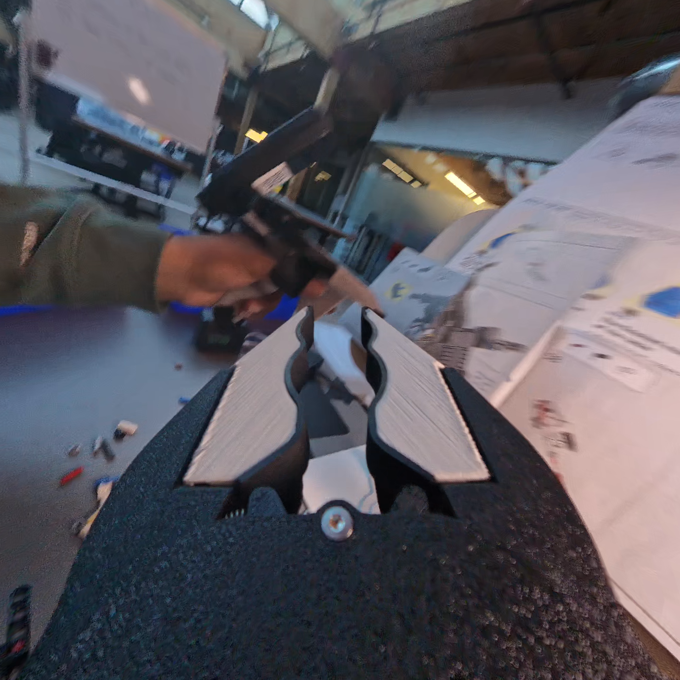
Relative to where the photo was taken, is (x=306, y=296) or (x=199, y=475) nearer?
(x=199, y=475)

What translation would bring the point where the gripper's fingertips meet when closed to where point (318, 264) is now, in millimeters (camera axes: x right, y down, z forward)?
(-18, -49, 87)

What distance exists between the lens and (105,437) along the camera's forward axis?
0.288 metres

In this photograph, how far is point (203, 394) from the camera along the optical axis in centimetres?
8.4

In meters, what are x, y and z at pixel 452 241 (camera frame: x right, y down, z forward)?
(0.130, -0.114, 0.330)

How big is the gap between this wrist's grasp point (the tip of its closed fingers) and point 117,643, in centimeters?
13.0

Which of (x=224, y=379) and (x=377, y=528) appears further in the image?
(x=224, y=379)

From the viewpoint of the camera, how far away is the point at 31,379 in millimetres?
309

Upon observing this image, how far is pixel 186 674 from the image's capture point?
3.7 centimetres

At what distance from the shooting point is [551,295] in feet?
0.802

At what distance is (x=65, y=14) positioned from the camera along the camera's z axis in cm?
146.5

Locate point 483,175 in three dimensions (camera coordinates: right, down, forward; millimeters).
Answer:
(2130, -2434, 4221)

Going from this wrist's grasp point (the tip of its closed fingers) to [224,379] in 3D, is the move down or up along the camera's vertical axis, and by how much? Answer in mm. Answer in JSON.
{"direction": "down", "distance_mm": 27}

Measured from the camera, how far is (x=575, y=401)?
202 mm

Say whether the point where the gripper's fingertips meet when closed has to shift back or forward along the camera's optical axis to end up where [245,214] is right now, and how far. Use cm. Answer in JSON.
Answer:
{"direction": "forward", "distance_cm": 9.1}

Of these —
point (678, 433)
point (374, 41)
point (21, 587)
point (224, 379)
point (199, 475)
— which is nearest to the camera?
point (199, 475)

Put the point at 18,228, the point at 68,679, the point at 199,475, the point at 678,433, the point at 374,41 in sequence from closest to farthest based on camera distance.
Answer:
the point at 68,679 → the point at 199,475 → the point at 678,433 → the point at 18,228 → the point at 374,41

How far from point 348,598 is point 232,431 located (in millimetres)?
45

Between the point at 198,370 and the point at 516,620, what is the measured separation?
45.8 centimetres

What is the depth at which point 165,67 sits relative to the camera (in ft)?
5.764

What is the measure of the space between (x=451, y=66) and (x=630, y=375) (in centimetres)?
585.3

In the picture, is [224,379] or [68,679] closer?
[68,679]

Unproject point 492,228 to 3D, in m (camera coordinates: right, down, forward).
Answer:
(0.163, -0.119, 0.305)

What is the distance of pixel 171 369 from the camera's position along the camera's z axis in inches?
16.08

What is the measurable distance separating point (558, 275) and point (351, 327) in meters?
0.205

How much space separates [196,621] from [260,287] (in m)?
0.249

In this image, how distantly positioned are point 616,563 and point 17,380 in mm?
523
